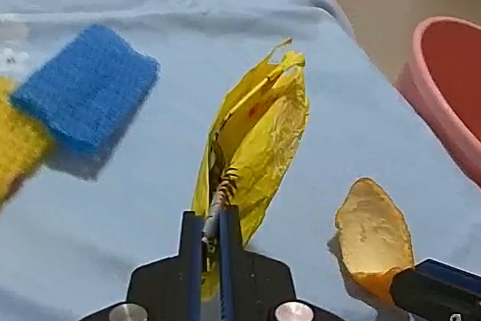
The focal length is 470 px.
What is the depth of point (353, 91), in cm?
32.9
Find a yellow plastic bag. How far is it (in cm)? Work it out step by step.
Position in the image: (260, 134)
Endpoints: (216, 116), (294, 154)
Size in the image = √((294 - 216)² + (154 - 116)²) = 87 px
Actual size ≈ 2.9 cm
Depth = focal length · actual size / size in the image = 470 · 2.9 / 87 = 15.7 cm
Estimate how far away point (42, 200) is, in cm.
21.3
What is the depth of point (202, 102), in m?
0.289
